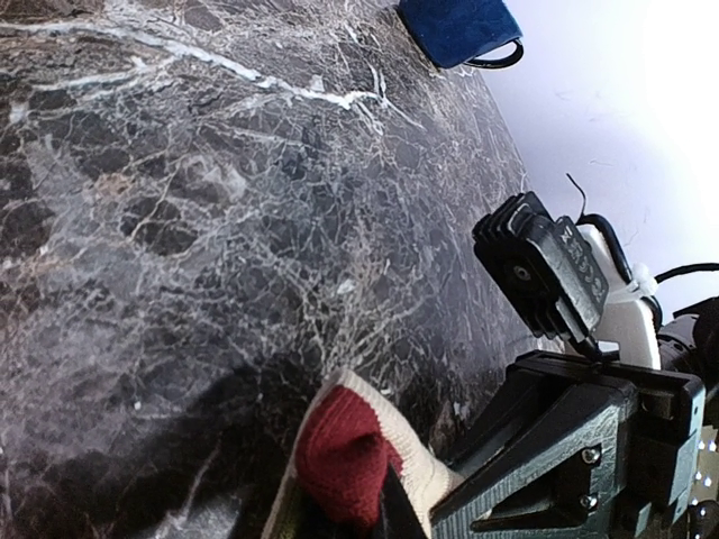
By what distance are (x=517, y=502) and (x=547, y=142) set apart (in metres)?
0.580

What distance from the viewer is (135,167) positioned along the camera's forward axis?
83 millimetres

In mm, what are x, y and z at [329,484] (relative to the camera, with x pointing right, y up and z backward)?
(-4, -40, -65)

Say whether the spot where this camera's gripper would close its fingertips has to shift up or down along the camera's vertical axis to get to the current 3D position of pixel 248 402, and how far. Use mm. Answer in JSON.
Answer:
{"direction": "up", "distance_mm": 21}

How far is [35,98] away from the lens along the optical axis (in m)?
0.064

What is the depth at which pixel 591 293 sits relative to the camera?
117 millimetres

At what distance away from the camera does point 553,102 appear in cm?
51.7

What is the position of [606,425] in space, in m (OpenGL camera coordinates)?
(0.090, -0.054, -0.108)

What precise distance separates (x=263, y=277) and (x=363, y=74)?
14.3 centimetres

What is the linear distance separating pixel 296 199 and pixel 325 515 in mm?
95

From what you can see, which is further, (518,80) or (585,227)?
(518,80)

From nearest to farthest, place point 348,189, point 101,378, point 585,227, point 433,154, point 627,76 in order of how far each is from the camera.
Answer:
point 101,378
point 585,227
point 348,189
point 433,154
point 627,76

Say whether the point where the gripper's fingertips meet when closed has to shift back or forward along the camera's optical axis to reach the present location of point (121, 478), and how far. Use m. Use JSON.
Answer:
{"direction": "back", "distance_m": 0.030}

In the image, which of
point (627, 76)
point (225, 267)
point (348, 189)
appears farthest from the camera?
point (627, 76)

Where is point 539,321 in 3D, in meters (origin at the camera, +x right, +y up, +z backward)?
(0.074, -0.020, -0.137)

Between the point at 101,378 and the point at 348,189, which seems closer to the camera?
the point at 101,378

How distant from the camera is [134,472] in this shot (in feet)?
0.212

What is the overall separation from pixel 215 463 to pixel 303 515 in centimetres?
2.6

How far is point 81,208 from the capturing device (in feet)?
0.231

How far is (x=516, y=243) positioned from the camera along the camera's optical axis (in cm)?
11.8

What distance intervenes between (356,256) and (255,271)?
0.157 feet

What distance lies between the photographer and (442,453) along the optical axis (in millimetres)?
154

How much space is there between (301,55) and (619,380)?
187 millimetres

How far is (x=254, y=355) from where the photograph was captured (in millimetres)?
97

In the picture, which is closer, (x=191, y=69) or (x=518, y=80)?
(x=191, y=69)

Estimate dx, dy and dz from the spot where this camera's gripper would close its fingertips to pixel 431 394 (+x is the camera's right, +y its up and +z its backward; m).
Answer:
(0.033, 0.001, -0.066)

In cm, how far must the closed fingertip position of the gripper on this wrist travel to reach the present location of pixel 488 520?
5.9
